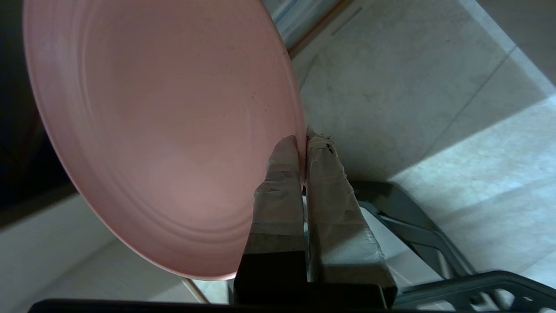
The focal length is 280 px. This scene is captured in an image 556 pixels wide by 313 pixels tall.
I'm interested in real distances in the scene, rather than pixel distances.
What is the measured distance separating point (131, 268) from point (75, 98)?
1.107m

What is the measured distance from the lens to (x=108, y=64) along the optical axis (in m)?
0.179

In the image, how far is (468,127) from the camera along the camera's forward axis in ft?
1.992

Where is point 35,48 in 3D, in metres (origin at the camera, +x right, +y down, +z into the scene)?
(-0.137, -0.063, 0.155)

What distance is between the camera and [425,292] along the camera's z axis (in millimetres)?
292

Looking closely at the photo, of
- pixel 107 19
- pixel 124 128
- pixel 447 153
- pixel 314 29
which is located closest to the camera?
pixel 107 19

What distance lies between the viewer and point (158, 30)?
0.541 feet

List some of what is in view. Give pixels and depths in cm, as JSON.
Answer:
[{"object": "dish", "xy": [161, 131], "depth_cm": 19.8}]

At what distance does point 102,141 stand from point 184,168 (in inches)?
2.37

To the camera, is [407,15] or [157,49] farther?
[407,15]

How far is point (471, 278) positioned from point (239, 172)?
253 millimetres

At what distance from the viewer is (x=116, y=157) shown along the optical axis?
19.9 centimetres

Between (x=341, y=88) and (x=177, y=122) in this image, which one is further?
(x=341, y=88)

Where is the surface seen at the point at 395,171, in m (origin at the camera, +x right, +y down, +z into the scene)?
(0.297, 0.030, 0.715)

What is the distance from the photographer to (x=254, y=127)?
0.560ft

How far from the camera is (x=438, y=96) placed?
1.991ft

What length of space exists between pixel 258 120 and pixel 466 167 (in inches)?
25.76

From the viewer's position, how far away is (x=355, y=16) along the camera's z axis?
57.5 cm
